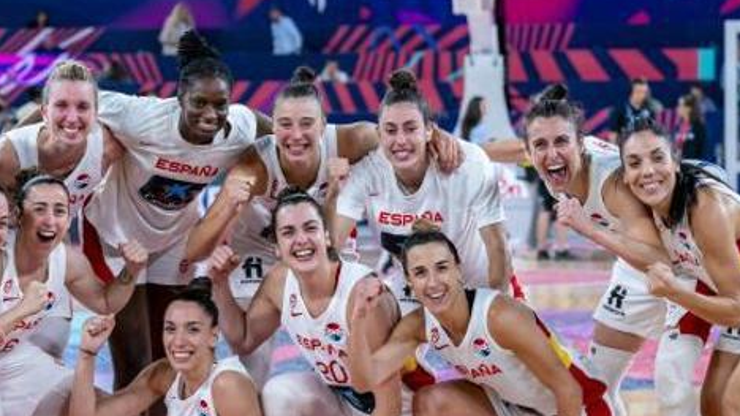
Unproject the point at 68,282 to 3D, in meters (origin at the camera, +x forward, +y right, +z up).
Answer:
(6.70, -1.07, -0.26)

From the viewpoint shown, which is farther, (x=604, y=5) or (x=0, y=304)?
(x=604, y=5)

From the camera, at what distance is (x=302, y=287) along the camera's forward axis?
6553 millimetres

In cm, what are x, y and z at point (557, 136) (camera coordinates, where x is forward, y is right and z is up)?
(660, 65, 25)

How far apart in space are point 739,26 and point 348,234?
15368 millimetres

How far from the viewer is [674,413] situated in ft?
21.1

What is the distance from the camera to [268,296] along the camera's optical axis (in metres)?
6.77

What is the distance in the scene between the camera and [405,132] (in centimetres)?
683

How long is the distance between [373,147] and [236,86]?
48.6ft

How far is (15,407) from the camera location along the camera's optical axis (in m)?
6.54

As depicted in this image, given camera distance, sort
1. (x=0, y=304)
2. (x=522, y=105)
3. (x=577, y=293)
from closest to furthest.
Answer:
(x=0, y=304), (x=577, y=293), (x=522, y=105)

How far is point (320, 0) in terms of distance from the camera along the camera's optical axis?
78.5ft

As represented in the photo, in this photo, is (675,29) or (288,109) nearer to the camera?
(288,109)

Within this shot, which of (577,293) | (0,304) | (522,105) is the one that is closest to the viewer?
(0,304)

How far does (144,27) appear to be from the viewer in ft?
78.4

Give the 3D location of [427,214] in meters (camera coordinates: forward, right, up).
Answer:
(7.04, 0.21, -0.02)

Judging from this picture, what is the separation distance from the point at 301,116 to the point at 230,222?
19.0 inches

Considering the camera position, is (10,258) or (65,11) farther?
(65,11)

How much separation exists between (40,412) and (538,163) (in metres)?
1.96

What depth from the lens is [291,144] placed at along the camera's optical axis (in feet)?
22.6

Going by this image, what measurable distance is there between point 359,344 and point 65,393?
1107 mm

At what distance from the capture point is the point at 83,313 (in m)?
13.3

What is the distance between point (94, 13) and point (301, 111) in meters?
17.8
